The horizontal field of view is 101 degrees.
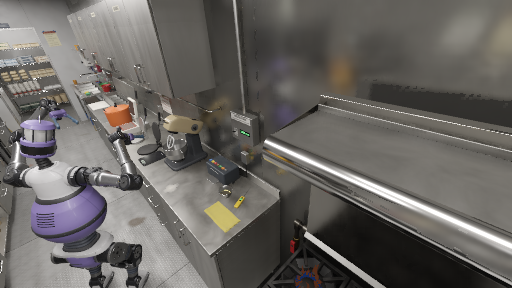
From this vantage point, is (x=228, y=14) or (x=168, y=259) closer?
(x=228, y=14)

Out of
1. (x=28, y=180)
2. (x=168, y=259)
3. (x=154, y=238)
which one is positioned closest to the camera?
(x=28, y=180)

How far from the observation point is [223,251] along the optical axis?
124.6 cm

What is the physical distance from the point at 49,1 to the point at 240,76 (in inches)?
226.28

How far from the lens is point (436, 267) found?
70.0 centimetres

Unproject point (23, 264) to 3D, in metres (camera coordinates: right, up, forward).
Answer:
(-2.330, -1.208, 2.148)

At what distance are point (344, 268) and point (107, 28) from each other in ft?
8.01

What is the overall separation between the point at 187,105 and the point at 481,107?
77.12 inches

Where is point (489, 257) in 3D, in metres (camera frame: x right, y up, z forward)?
(0.356, -0.173, 0.327)

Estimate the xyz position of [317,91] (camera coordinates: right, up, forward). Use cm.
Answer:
(27.7, 23.7, 96.7)

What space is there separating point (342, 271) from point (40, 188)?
5.761 feet

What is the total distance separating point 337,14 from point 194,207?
1.35 m

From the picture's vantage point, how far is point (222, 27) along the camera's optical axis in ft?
4.15

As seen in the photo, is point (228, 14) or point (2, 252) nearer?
point (228, 14)

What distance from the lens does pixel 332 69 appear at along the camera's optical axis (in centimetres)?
87.7

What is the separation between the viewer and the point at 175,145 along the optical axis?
6.459ft

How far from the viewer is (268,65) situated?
111.8cm

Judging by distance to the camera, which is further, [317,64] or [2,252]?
[2,252]

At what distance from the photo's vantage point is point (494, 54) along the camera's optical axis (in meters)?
0.55

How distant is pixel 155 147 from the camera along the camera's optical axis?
7.156ft

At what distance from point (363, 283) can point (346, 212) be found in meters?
0.38

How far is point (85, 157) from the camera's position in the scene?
12.712ft

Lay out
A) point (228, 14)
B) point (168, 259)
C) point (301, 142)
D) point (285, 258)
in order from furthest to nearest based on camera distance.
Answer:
point (168, 259)
point (285, 258)
point (228, 14)
point (301, 142)
